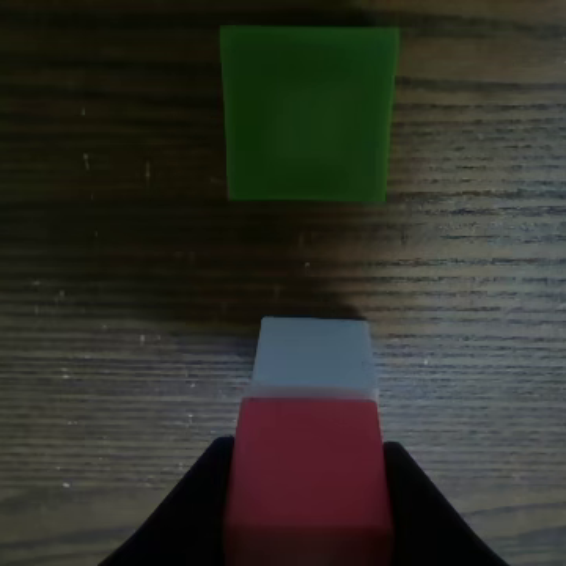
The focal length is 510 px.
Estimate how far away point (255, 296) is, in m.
0.122
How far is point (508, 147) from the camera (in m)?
0.105
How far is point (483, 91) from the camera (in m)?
0.100
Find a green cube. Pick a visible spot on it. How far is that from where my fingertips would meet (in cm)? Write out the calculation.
Where the fingertips would meet: pixel (301, 472), depth ≈ 9.6 cm
Green cube: pixel (308, 76), depth ≈ 7.7 cm
Forward = object depth - fingertip depth = 7.7 - 9.6 = -1.9 cm
Right of the fingertips ≈ 0.1 cm
Down from the fingertips ≈ -6.7 cm
Straight-line distance = √(forward² + right² + down²) = √((-1.9)² + 0.1² + (-6.7)²) = 7.0 cm
